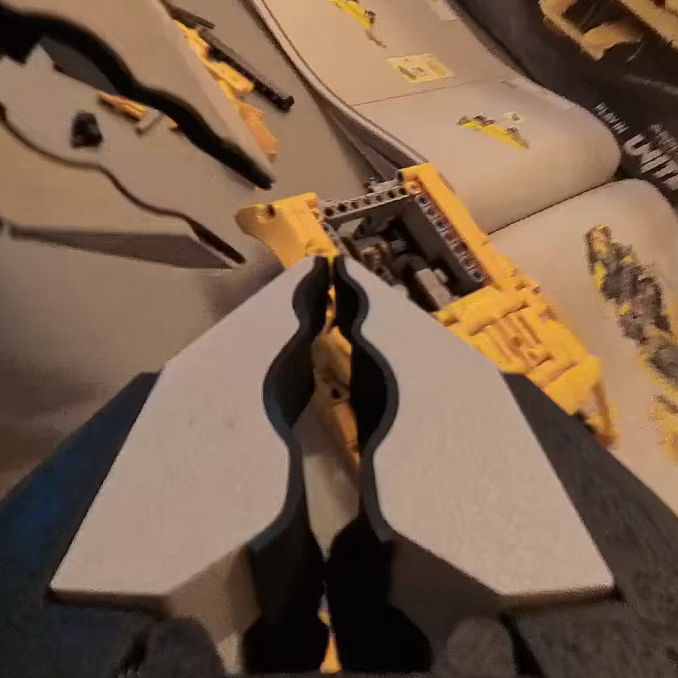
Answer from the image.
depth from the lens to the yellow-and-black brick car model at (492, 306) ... 24 cm
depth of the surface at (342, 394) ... 26 cm
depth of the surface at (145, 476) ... 8 cm
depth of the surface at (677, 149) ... 44 cm
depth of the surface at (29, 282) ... 24 cm
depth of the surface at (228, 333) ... 11 cm
